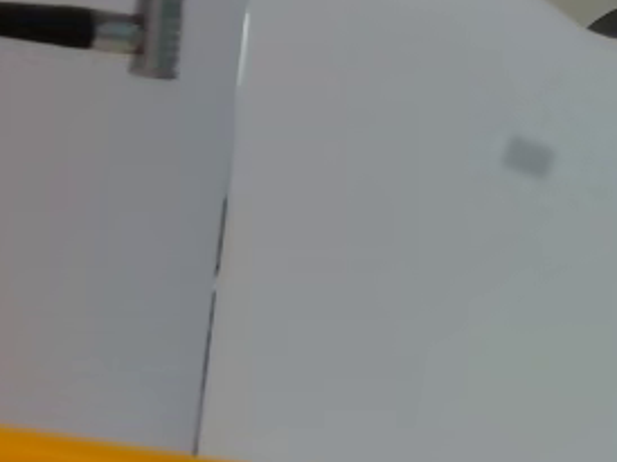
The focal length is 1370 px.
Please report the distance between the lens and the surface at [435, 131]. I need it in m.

Approx. 0.88m

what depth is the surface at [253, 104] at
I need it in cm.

Approx. 92cm

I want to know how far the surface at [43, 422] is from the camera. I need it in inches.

Approx. 30in

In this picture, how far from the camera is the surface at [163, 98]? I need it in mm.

Approx. 835mm

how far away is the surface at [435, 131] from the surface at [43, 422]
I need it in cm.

Approx. 30cm

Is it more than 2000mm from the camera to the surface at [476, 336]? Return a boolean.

False

